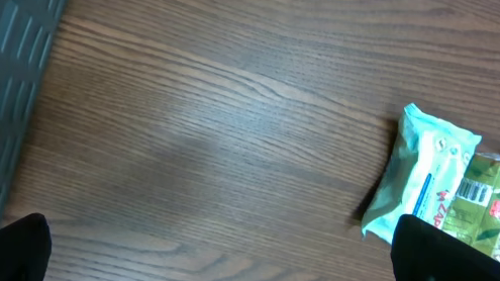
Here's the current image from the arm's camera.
So is the long packet seen at 434,146 left of the fingers, or right of them?
Answer:
Right.
Is the green packet seen at 491,220 at a distance of less than 0.45 m from the tips of the gripper fingers?
Answer:
Yes.
Would the gripper still be short of the long packet seen at 434,146 after advancing 0.26 m in the direction it points?
Answer:
No.
